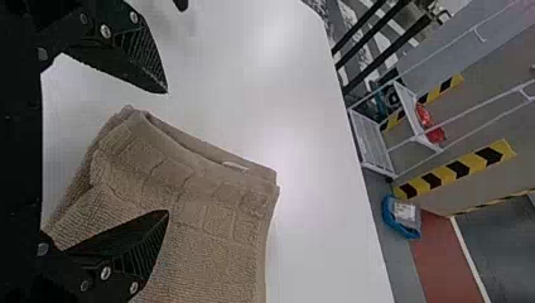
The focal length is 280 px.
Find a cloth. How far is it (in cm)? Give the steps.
Pixel: (150, 169)
Opposite edges: (76, 176), (263, 263)
Size in the image = √((263 − 76)² + (263 − 176)²) = 206 px
Actual size ≈ 19.5 cm
Distance from the camera = focal length × actual size ÷ size in the image = 280 × 19.5 ÷ 206 = 26.5 cm
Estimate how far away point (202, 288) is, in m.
0.247
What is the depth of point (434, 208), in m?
2.210
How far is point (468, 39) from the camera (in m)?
2.028
